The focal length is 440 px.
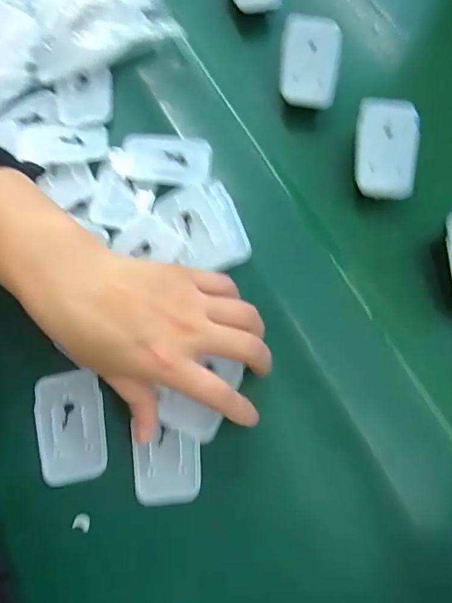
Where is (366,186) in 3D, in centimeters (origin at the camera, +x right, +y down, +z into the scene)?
(10.7, -8.8, 33.4)

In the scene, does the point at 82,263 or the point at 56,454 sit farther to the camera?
the point at 56,454

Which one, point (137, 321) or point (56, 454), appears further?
point (56, 454)

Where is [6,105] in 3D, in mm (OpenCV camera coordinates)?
(-182, -162, 362)

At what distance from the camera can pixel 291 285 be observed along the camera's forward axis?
36.4 cm

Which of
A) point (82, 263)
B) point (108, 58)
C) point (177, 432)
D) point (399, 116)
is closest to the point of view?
point (82, 263)

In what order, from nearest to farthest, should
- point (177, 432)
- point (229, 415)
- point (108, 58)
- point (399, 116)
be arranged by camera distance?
point (229, 415)
point (177, 432)
point (399, 116)
point (108, 58)

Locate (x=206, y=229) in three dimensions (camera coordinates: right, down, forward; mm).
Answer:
(-15, -54, 331)

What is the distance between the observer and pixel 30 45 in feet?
1.119

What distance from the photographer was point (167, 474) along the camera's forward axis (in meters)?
0.293

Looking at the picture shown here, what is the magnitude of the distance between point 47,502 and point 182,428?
0.115 metres

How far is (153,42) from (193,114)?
0.215 feet

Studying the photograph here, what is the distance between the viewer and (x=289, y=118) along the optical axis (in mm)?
375

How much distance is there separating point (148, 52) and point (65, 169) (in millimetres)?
126

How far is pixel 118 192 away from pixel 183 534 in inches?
10.10

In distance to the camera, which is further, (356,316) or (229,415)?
(356,316)

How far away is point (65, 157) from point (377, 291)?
26.8 centimetres

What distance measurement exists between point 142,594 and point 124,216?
26.8 cm

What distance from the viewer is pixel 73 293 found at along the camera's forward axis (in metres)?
0.227

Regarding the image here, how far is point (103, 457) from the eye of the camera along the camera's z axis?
0.302m

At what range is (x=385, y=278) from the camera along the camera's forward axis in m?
0.348

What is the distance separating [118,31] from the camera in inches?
13.75

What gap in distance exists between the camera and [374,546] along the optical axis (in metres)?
0.307
